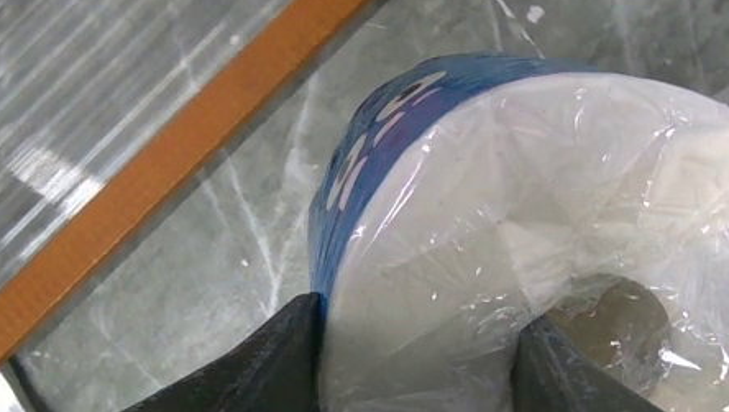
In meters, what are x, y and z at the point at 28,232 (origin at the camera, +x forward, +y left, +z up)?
(0.327, 0.145, -0.012)

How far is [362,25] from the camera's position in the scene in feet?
1.01

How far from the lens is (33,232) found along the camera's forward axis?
326 millimetres

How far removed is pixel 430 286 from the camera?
126 millimetres

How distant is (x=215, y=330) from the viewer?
0.32 meters

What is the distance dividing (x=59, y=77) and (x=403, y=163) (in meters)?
0.25

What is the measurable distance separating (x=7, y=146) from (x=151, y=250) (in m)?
0.08

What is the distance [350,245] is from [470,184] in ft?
0.08

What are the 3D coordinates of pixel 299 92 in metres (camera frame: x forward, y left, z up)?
(0.312, 0.027, 0.048)

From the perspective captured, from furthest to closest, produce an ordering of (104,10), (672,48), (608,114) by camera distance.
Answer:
1. (104,10)
2. (672,48)
3. (608,114)

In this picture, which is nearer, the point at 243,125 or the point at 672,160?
the point at 672,160

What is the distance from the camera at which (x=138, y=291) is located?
32.3 cm

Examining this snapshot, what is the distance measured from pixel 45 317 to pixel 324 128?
0.14 m

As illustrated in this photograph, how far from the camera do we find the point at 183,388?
0.10 meters

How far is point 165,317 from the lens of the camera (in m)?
0.32

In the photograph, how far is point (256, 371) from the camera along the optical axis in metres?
0.10

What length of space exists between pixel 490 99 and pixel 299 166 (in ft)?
0.65

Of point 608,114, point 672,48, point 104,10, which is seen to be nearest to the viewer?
point 608,114

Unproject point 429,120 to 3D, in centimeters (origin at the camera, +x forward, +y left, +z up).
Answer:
(12.9, -1.2, 1.5)

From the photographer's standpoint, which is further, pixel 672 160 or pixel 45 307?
pixel 45 307

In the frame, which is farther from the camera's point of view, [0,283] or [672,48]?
[0,283]

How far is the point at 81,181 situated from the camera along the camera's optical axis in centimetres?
32.3

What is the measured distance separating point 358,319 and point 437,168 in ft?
0.10
